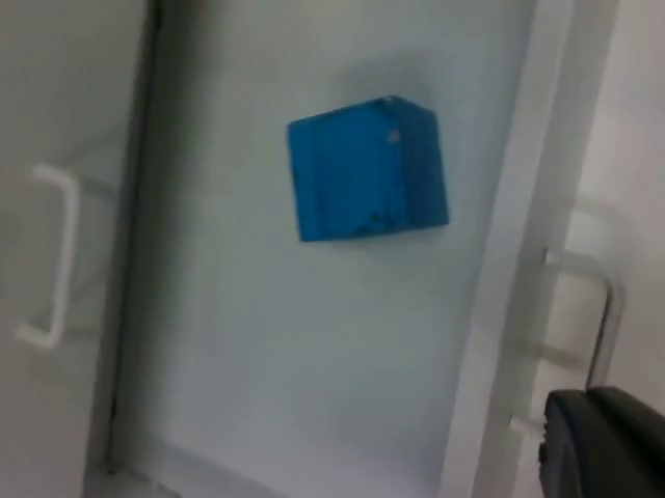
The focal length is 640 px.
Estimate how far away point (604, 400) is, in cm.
11.0
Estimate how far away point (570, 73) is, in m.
0.228
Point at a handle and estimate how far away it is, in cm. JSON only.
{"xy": [47, 339], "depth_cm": 26.5}
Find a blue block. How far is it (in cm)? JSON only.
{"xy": [366, 160], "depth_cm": 24.8}
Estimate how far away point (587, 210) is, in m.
0.253
